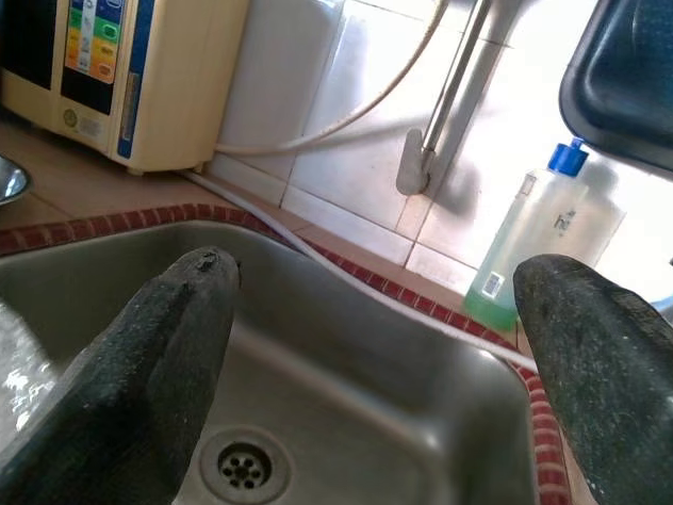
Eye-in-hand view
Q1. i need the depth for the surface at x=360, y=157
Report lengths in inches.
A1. 21.3 inches

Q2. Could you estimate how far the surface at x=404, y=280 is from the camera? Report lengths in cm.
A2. 50.9 centimetres

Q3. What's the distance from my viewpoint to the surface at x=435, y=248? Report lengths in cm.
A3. 53.1 centimetres

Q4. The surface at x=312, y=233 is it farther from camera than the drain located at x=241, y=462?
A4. yes

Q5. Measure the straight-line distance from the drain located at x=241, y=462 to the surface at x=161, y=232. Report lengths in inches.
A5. 9.7 inches

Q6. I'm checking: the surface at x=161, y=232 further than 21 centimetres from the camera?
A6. yes

